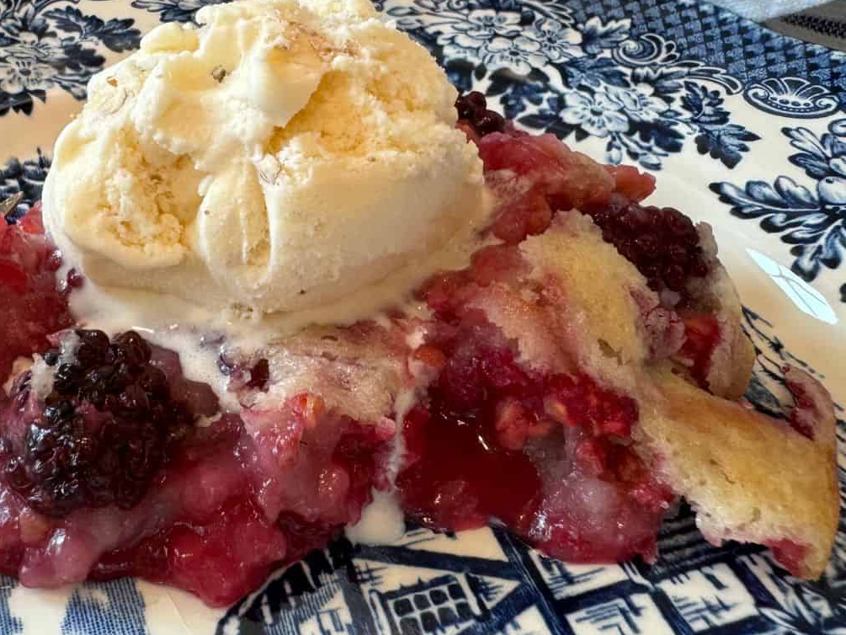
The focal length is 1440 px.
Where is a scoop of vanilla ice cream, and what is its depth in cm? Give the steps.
Position in the image: (265, 160)
Opposite edges: (44, 193), (456, 130)
Apparent size = sqrt((456 - 44)^2 + (193 - 130)^2) = 417 px
Physical size ≈ 5.6 cm
Distance = focal length * physical size / apparent size = 1440 * 5.6 / 417 = 19.3 cm
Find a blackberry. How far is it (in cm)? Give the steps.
Position in the image: (93, 425)
Opposite edges: (31, 504), (150, 349)
Apparent size = sqrt((150 - 31)^2 + (504 - 349)^2) = 195 px
Physical size ≈ 2.5 cm
Distance = focal length * physical size / apparent size = 1440 * 2.5 / 195 = 18.5 cm
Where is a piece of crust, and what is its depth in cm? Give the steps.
Position in the image: (678, 413)
Opposite edges: (526, 240), (832, 540)
Apparent size = sqrt((832 - 526)^2 + (540 - 240)^2) = 429 px
Physical size ≈ 5.8 cm
Distance = focal length * physical size / apparent size = 1440 * 5.8 / 429 = 19.5 cm
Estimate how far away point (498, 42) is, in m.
0.27
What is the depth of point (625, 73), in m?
0.26
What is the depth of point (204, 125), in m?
0.20
